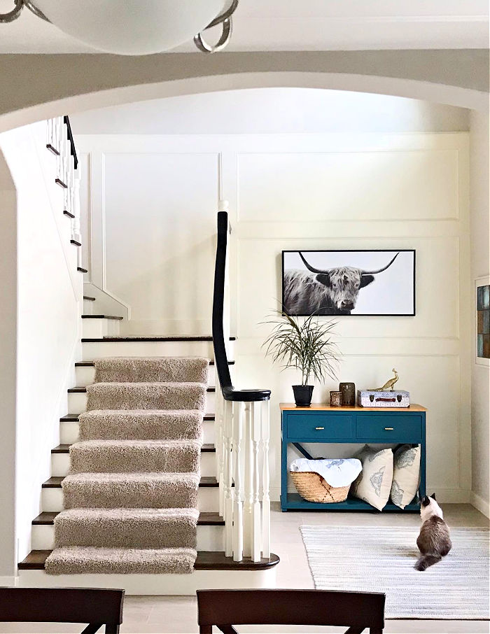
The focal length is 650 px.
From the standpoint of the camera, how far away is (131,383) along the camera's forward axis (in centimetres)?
434

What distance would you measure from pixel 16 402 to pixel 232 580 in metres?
1.45

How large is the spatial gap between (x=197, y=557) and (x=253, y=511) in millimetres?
397

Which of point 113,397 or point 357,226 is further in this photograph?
point 357,226

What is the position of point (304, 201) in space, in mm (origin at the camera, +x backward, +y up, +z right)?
(-5410, 963, 492)

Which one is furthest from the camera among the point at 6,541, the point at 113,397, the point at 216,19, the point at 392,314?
the point at 392,314

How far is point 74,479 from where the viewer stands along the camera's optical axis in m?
3.67

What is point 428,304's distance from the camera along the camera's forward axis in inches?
210

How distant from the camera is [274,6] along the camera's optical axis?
84.0 inches

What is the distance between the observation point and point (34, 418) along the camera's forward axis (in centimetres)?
368

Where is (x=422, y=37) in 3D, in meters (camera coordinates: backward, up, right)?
(-2.32, 1.00, 0.63)

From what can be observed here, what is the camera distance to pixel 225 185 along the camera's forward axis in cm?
545

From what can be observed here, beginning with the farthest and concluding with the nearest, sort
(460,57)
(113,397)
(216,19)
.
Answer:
(113,397), (460,57), (216,19)

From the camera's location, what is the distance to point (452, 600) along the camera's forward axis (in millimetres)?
3295

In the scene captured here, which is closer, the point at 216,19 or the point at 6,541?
the point at 216,19

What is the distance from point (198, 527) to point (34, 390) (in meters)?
1.20

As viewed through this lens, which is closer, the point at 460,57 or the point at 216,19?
the point at 216,19

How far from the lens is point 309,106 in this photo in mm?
5328

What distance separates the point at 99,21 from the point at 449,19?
5.45ft

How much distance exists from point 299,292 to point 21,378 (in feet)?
8.29

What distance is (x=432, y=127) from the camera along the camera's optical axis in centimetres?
536

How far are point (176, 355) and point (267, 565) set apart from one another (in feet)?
5.84

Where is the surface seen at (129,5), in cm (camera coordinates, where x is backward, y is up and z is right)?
(-92, 44, -16)
